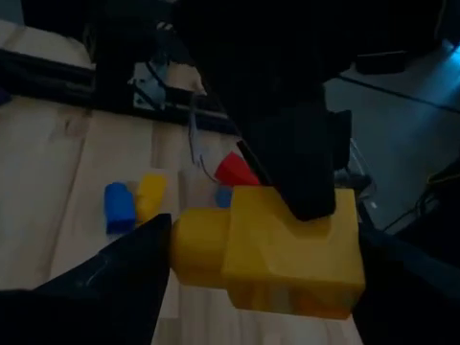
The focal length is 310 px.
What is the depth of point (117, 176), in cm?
42.3
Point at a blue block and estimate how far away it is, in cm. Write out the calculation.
Position in the image: (120, 215)
Edges: (104, 209), (134, 206)
Size in pixels = √((134 − 104)² + (209 − 206)²) = 30 px
Physical size ≈ 3.3 cm
Distance from the camera = focal length × physical size / size in pixels = 310 × 3.3 / 30 = 34.1 cm
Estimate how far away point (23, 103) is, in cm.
44.8
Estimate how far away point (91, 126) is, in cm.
46.3
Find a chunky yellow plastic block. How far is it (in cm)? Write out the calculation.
Position in the image: (152, 185)
Edges: (136, 195), (161, 201)
Size in pixels = √((161 − 136)² + (201 − 195)²) = 26 px
Physical size ≈ 3.1 cm
Distance from the camera = focal length × physical size / size in pixels = 310 × 3.1 / 26 = 37.0 cm
